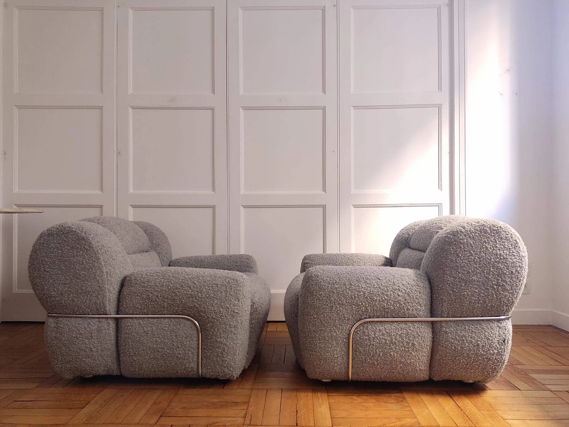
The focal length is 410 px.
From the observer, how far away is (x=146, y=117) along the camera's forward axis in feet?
9.20

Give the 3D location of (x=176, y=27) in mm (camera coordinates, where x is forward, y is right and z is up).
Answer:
(2805, -745, 1283)

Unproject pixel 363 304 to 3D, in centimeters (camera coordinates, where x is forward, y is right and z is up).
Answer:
(150, 29, -34)

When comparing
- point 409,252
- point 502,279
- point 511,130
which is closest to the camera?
point 502,279

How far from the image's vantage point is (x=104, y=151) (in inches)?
110

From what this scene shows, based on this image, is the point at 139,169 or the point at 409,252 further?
the point at 139,169

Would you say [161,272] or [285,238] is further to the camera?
[285,238]

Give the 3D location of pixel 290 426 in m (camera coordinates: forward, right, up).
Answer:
(1.30, 0.02, -0.68)

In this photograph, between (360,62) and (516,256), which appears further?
(360,62)

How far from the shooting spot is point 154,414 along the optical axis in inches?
54.1

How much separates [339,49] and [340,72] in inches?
6.3

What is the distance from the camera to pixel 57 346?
1573 millimetres

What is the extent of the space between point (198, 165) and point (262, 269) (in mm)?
841

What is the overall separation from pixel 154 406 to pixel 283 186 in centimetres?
169

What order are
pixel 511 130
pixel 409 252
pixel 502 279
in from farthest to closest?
pixel 511 130, pixel 409 252, pixel 502 279

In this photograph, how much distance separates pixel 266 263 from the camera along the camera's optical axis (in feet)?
9.14

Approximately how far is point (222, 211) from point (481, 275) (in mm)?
1753

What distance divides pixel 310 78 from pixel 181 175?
44.0 inches

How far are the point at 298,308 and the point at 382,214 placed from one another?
1329 millimetres

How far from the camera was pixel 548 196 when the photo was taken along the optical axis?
274 cm

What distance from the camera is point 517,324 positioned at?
8.98ft

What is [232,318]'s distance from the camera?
1.56 metres

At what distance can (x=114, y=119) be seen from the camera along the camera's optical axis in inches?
110
